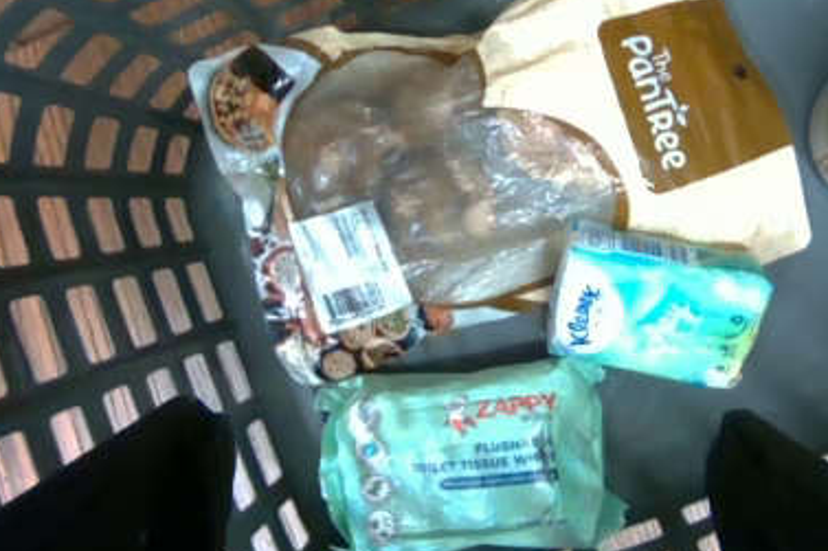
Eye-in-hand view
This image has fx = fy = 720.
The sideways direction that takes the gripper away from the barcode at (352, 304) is right.
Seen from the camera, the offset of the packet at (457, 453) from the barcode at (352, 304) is 44mm to the right, 58mm down and 11mm back.
